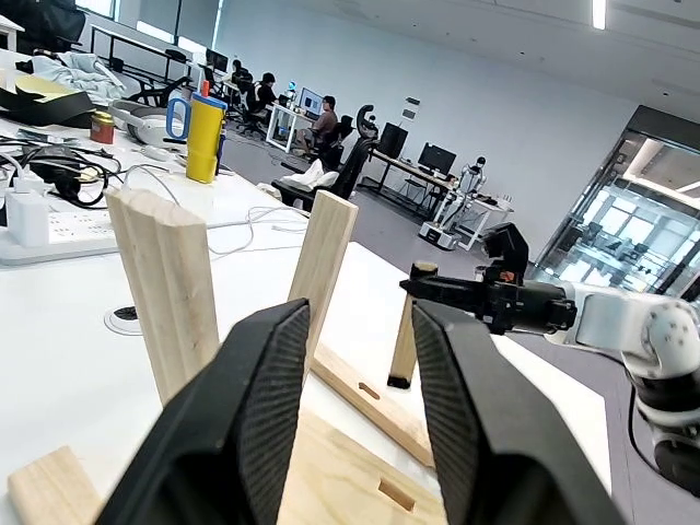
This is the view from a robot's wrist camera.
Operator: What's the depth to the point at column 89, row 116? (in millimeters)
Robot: Close to 910 mm.
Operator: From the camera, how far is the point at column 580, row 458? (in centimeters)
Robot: I'd say 5.0 cm.
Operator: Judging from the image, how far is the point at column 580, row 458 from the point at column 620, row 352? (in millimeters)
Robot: ~329 mm
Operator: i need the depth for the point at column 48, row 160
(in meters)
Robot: The point at column 48, row 160 sits about 0.613 m away.
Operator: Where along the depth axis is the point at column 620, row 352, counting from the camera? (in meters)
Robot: Close to 0.303 m.
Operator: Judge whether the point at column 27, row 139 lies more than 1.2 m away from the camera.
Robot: no
